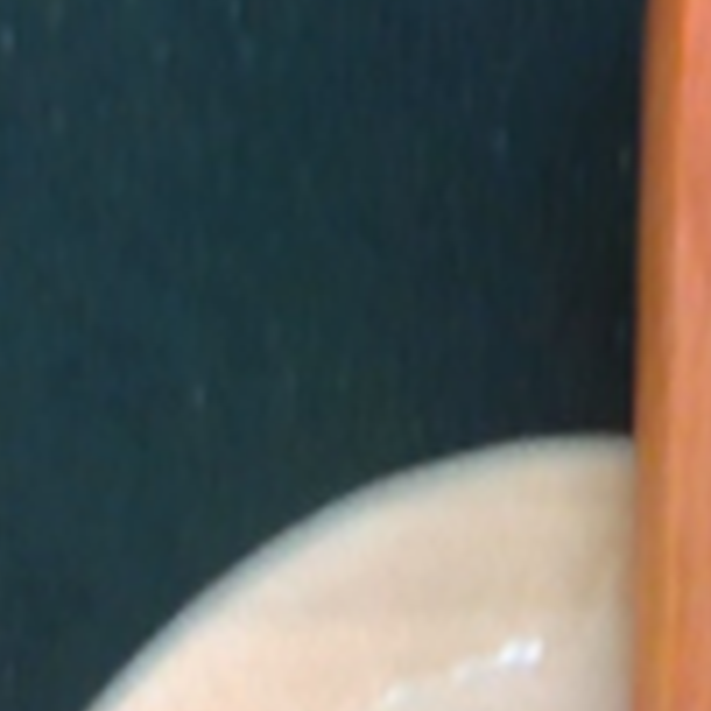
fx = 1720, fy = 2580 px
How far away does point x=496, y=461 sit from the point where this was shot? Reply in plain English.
The z-distance from the camera to point x=496, y=461 is 4.8 inches.
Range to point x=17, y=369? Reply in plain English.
The camera is separated from point x=17, y=369 by 5.1 inches.
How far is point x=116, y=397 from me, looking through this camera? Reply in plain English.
In camera coordinates, point x=116, y=397 has a depth of 5.1 inches.
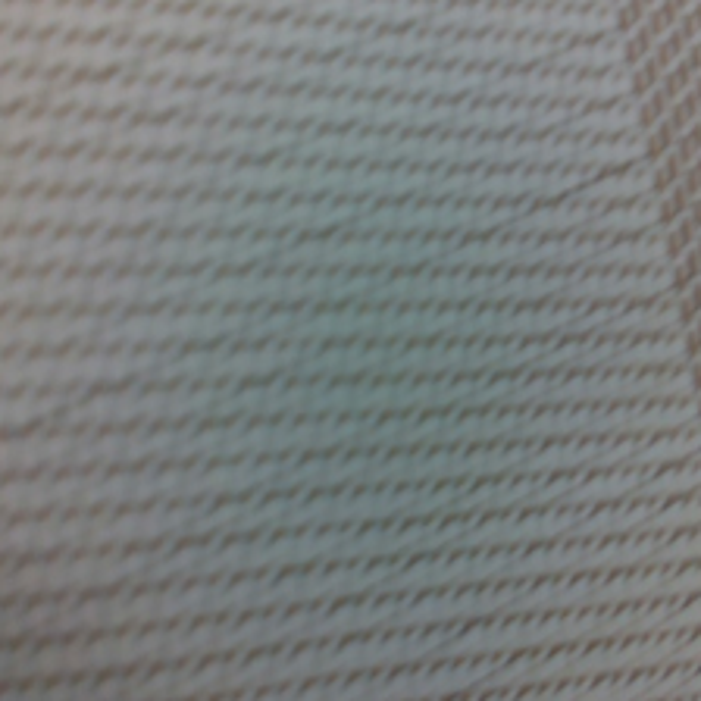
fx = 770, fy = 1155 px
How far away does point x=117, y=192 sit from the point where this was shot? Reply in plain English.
The z-distance from the camera to point x=117, y=192 is 3.3 inches.
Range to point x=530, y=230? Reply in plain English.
The camera is separated from point x=530, y=230 by 3.8 inches.
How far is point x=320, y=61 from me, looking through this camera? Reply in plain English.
In camera coordinates, point x=320, y=61 has a depth of 3.6 inches.
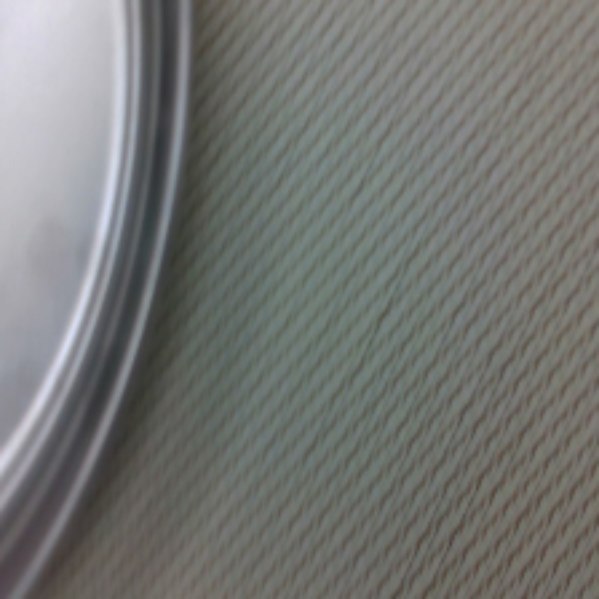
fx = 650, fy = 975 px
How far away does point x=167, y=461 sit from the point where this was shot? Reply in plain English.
The z-distance from the camera to point x=167, y=461 is 5.0 inches.
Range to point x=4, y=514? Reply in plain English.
The camera is separated from point x=4, y=514 by 5.0 inches.
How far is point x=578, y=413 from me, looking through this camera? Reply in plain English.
In camera coordinates, point x=578, y=413 has a depth of 4.7 inches.
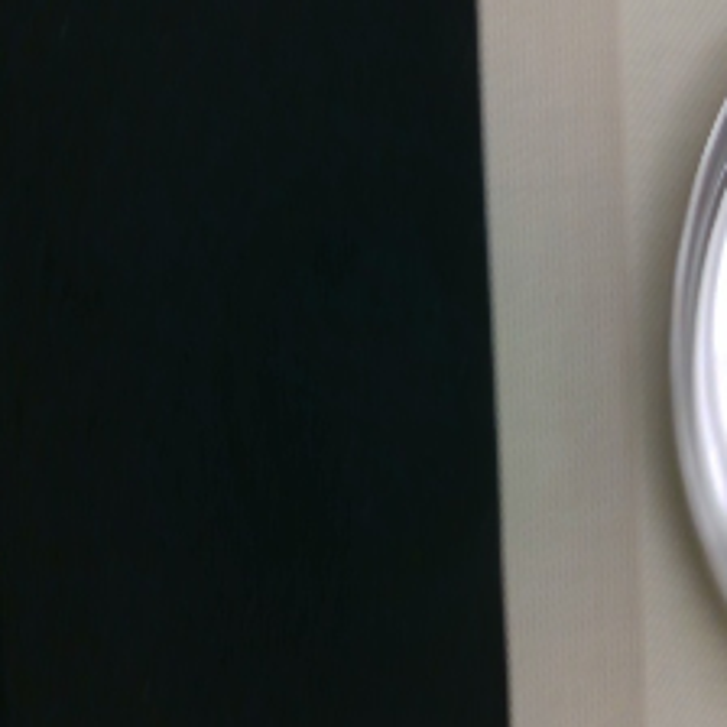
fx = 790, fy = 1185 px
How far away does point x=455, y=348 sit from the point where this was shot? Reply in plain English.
The z-distance from the camera to point x=455, y=348 is 9.4 inches.
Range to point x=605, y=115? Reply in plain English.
The camera is separated from point x=605, y=115 by 9.5 inches.
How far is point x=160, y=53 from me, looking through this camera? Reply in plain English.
In camera coordinates, point x=160, y=53 has a depth of 9.1 inches.
